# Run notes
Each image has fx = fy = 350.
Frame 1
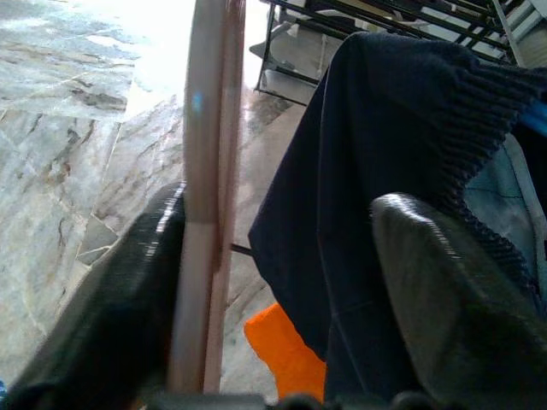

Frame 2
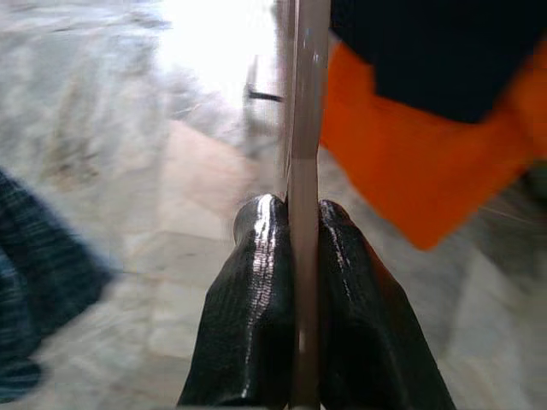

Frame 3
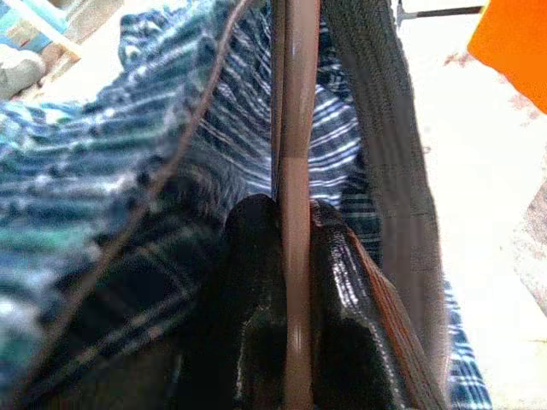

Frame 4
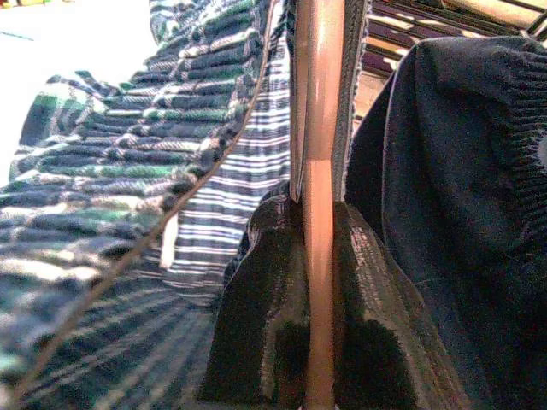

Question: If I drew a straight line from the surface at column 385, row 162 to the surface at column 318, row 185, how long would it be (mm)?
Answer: 215 millimeters.

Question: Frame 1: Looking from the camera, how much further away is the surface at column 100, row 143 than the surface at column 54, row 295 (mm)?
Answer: 234 millimeters.

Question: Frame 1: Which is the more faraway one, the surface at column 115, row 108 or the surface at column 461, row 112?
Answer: The surface at column 115, row 108.

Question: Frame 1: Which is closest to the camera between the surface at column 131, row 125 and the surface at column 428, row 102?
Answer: The surface at column 428, row 102.

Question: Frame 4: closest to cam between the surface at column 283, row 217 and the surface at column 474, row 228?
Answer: The surface at column 283, row 217.

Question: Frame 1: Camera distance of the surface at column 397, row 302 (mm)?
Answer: 81 millimeters.

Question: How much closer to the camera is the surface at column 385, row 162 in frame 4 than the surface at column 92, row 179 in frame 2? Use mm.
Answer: 624 millimeters.

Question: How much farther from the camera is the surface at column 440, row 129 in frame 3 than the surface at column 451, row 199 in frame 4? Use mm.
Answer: 597 millimeters.

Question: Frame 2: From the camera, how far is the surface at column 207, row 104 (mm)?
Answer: 1107 millimeters.

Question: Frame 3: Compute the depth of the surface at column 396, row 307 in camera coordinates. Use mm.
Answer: 59 millimeters.

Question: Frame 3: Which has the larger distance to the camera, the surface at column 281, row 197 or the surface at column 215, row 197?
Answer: The surface at column 215, row 197.

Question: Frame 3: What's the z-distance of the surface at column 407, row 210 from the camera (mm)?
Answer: 123 millimeters.

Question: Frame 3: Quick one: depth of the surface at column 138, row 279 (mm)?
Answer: 69 millimeters.

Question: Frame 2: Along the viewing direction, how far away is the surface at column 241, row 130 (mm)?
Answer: 1060 millimeters.

